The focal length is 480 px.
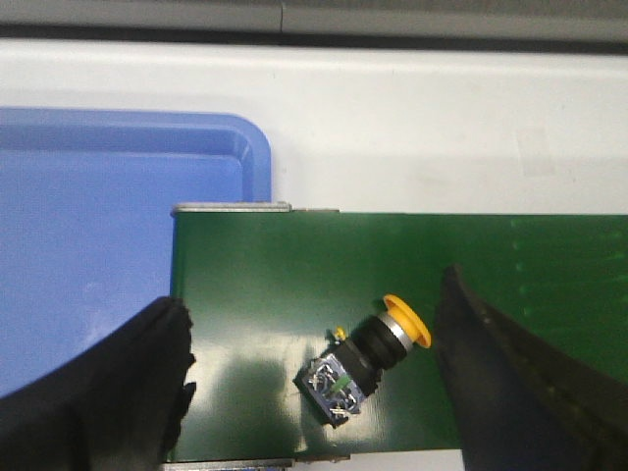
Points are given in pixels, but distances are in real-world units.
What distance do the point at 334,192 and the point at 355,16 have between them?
149 mm

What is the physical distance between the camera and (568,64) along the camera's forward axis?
46.6 centimetres

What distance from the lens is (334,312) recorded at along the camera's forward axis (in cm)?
30.6

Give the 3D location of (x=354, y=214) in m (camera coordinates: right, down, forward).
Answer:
(0.027, 0.001, 0.328)

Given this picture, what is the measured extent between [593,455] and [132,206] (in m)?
0.36

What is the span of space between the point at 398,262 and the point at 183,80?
0.794ft

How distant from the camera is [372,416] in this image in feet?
0.95

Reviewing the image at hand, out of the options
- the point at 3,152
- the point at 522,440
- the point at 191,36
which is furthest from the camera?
the point at 191,36

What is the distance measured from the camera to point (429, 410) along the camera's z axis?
11.56 inches

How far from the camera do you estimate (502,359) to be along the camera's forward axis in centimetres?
8.5

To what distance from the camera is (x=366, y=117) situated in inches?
16.74

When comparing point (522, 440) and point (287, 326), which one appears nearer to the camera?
point (522, 440)

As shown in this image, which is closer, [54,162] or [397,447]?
[397,447]

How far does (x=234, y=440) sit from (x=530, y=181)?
31.7 cm

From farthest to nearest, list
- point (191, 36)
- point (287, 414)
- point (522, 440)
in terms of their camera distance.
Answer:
1. point (191, 36)
2. point (287, 414)
3. point (522, 440)

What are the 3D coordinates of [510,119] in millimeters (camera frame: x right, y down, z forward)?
(178, -86, 440)

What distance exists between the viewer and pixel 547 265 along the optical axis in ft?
1.08

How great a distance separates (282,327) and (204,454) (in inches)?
3.23

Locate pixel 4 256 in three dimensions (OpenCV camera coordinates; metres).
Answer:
(-0.229, 0.032, 0.358)

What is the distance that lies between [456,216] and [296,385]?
0.508ft

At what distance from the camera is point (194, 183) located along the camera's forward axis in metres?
0.39

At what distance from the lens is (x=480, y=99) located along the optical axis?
444mm

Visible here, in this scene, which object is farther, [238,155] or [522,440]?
[238,155]
